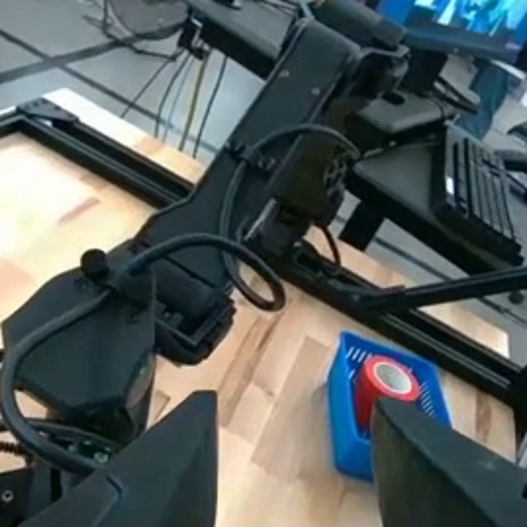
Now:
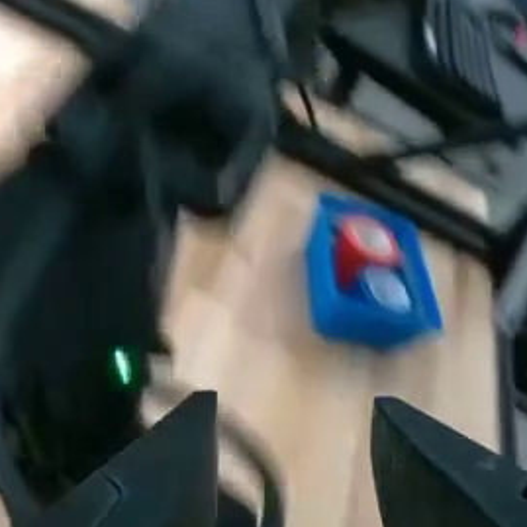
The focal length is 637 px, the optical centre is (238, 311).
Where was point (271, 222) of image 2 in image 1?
[293, 356]
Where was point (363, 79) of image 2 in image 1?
[385, 222]
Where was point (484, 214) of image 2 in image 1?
[506, 352]
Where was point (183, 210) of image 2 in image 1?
moved
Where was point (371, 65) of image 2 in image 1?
[392, 208]
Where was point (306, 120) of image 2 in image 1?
[332, 261]
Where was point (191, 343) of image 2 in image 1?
hidden
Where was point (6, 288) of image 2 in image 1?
moved
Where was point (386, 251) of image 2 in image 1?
[406, 388]
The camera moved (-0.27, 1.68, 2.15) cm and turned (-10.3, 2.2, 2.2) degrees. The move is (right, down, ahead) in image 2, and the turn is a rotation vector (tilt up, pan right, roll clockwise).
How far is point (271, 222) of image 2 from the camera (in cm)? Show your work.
In image 1: (293, 356)
Lens distortion: small
Corrected for the turn = (293, 356) rotated by (10.3, -2.2, -2.2) degrees = (268, 239)
Parallax in y = 239 - 222 = 17 px
Pixels from centre = 239 - 311 = -72 px
Depth = (focal length * move down - pixels from centre * move ahead) / parallax = (637 * 1.68 - (-72) * 2.15) / 17 = (1070.16 - (-154.8)) / 17 = 1224.96 / 17 = 72.1 cm
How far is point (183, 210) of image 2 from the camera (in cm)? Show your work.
In image 1: it moved, so can't triangulate
Depth ~ 25.5 cm
